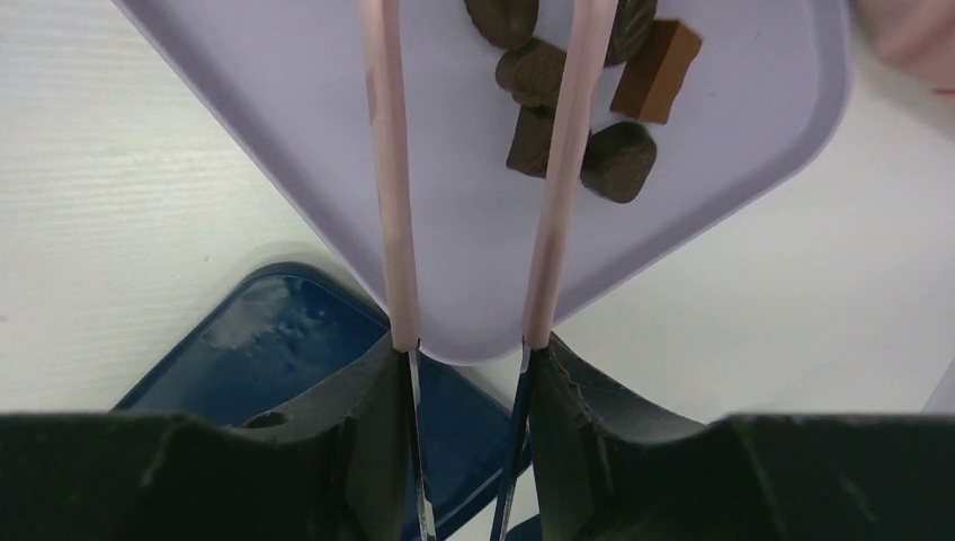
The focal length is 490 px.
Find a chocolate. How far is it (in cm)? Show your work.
Pixel: (654, 72)
Edges: (631, 59), (682, 83)
Apparent size = √((682 - 631)² + (83 - 59)²) = 56 px
Physical size ≈ 2.1 cm
Distance from the camera = focal length · physical size / apparent size = 490 · 2.1 / 56 = 18.4 cm
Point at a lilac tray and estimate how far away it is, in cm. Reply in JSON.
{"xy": [264, 55], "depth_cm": 16.1}
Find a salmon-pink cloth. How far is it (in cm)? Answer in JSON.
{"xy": [910, 25], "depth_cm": 17.7}
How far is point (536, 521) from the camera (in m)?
0.314
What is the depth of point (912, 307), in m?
0.312
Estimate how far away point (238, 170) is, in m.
0.178
